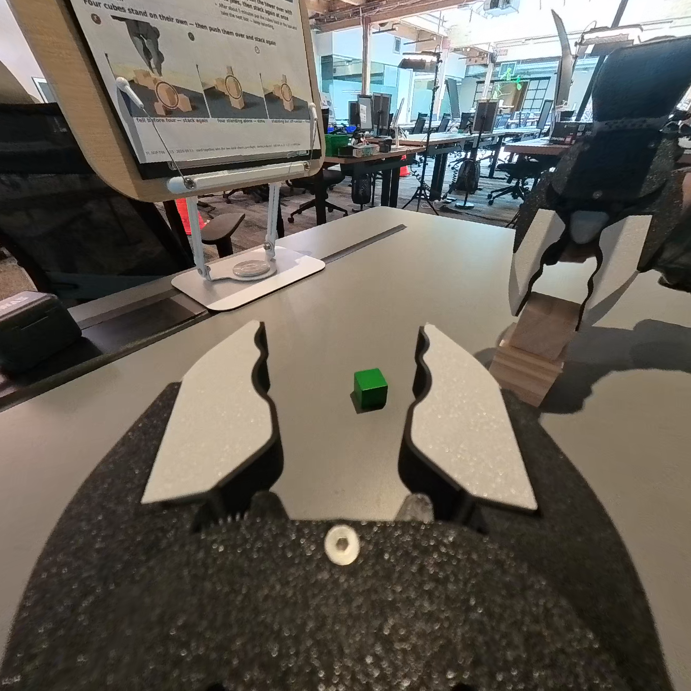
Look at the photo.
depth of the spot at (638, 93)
It's roughly 16.7 centimeters from the lens.
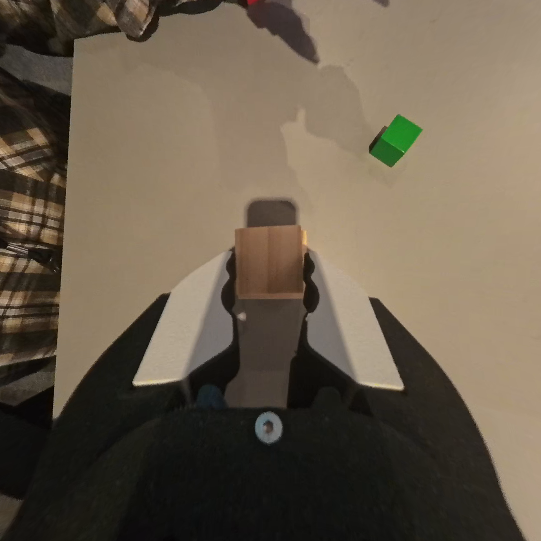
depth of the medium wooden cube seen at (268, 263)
It's roughly 13.0 centimeters from the lens.
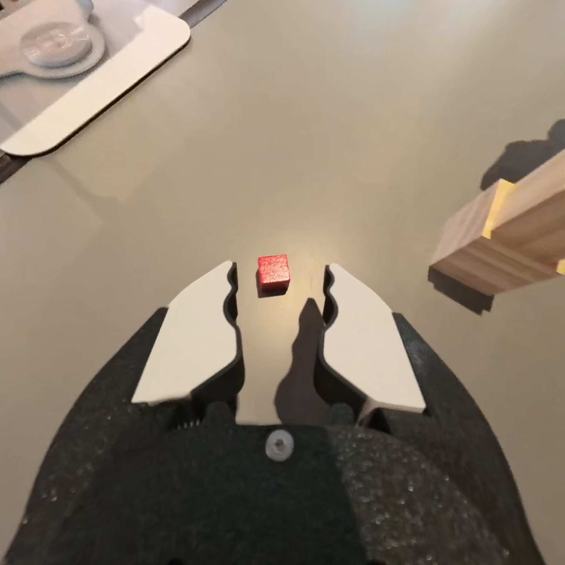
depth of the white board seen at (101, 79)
It's roughly 22.9 centimeters from the lens.
